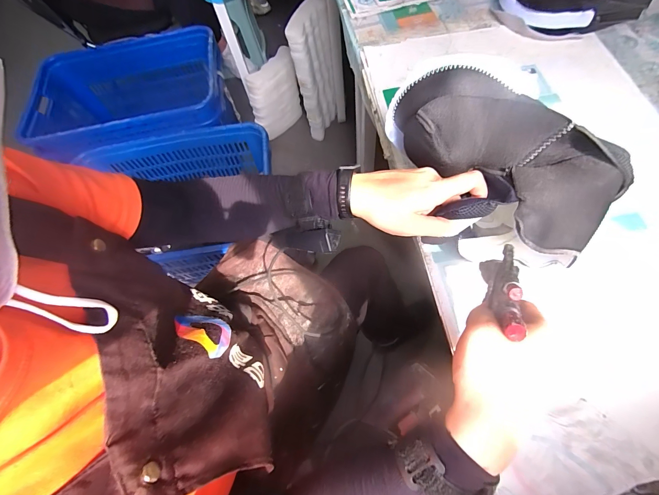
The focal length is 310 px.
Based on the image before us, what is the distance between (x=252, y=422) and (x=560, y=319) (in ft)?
1.29

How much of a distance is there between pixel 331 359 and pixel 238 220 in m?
0.34

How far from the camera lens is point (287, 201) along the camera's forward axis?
1.228 ft

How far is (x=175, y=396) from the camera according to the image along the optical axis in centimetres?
25.7

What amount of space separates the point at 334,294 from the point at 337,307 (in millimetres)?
30

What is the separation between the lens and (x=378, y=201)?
1.141 ft

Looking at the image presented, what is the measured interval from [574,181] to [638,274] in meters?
0.21

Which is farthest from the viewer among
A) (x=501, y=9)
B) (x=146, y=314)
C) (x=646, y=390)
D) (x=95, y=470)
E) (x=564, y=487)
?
(x=501, y=9)

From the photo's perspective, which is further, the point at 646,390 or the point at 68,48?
the point at 68,48

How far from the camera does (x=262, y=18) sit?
7.473 ft

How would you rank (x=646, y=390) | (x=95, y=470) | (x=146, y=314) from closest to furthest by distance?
(x=95, y=470) → (x=146, y=314) → (x=646, y=390)

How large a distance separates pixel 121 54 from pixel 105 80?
0.15 meters

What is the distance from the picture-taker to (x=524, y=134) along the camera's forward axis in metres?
0.34

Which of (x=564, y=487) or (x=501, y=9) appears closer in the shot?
(x=564, y=487)

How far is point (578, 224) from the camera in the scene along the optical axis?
1.074 ft

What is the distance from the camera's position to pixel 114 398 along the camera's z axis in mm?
205

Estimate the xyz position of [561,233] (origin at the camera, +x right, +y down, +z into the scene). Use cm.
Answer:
(24.7, -1.5, 32.7)

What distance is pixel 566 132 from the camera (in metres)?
0.33

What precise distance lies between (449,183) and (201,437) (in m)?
0.33

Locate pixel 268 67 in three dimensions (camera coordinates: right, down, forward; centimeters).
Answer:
(-27.6, -82.1, 140.6)

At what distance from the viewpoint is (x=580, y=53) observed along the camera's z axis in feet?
2.02

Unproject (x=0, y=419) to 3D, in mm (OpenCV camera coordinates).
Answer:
(-168, 88, 157)
